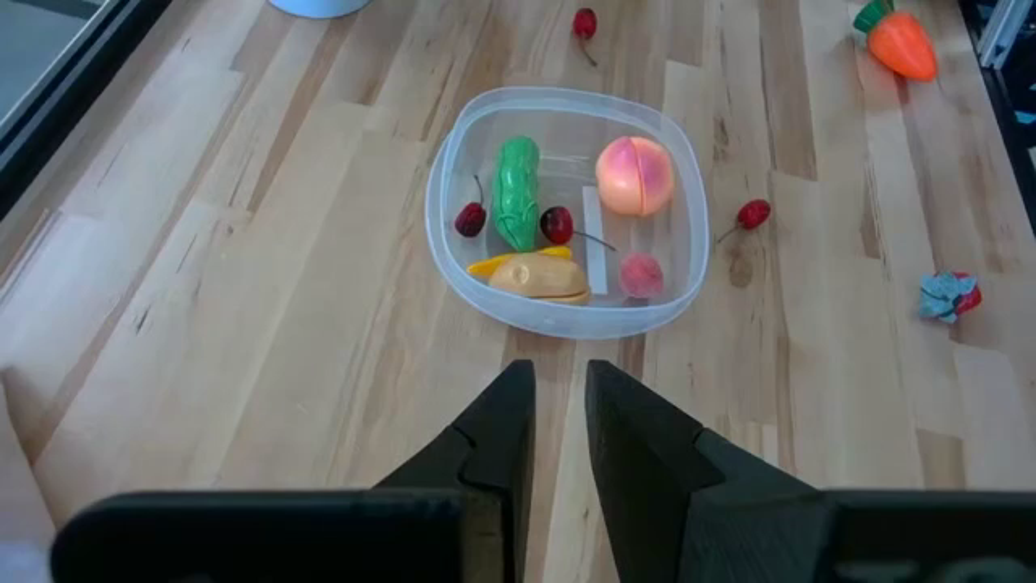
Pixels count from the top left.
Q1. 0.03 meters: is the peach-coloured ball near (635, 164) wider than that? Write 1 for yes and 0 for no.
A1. 1

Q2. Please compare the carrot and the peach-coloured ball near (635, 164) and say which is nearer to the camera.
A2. It looks like the peach-coloured ball is nearer.

